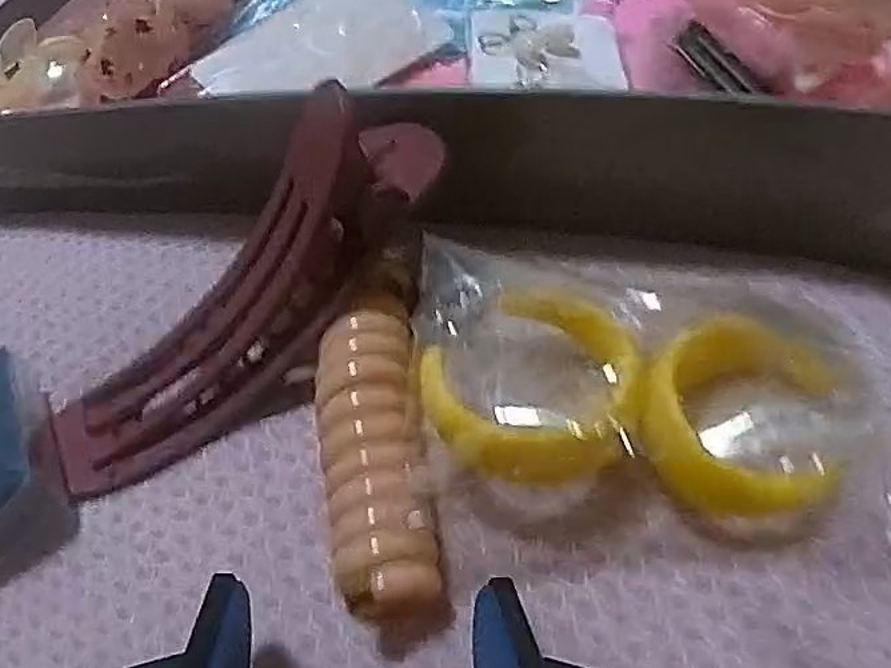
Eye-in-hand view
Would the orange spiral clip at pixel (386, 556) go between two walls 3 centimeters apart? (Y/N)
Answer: Y
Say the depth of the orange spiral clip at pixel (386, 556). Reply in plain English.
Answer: The distance between the lens and the orange spiral clip at pixel (386, 556) is 12.6 centimeters.
